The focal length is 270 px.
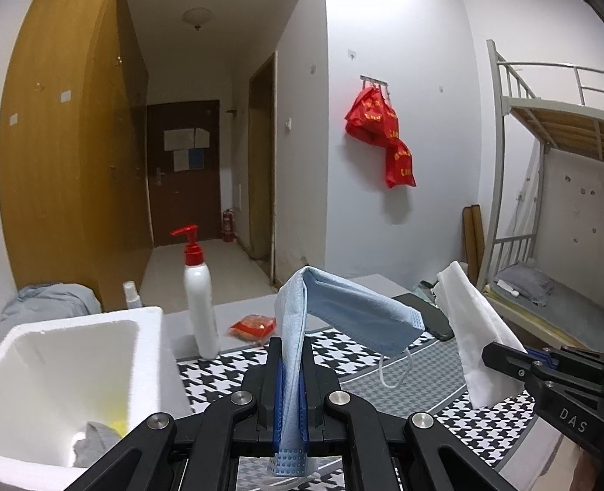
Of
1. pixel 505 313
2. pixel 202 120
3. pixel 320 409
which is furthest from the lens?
pixel 202 120

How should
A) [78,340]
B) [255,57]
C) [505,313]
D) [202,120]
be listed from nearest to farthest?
[78,340] < [505,313] < [255,57] < [202,120]

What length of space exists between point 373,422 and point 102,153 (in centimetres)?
189.0

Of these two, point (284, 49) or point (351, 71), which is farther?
point (284, 49)

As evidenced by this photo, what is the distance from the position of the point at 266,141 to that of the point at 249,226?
95.8 cm

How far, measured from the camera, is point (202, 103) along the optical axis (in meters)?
3.252

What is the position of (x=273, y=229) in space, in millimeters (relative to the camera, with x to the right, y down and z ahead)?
(-240, -136, 2281)

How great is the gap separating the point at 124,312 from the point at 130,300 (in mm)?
166

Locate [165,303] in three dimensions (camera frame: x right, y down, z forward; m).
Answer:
(-1.130, 0.460, 1.991)

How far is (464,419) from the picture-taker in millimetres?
248

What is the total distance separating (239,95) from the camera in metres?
2.982

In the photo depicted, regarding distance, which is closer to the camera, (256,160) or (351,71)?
(351,71)

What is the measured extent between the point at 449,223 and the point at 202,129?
3266mm

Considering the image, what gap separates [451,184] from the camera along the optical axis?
6.067ft

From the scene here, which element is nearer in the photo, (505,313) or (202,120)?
(505,313)

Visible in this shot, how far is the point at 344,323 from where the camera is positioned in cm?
14.2

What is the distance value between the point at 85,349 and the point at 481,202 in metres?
2.677

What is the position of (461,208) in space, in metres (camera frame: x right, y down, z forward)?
(1.342, -0.343, 1.975)

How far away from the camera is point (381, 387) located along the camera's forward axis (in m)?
0.321

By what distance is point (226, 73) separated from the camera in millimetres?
3242

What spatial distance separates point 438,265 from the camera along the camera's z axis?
2.005 m

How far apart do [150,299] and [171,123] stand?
8.182ft

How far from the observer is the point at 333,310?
134 millimetres
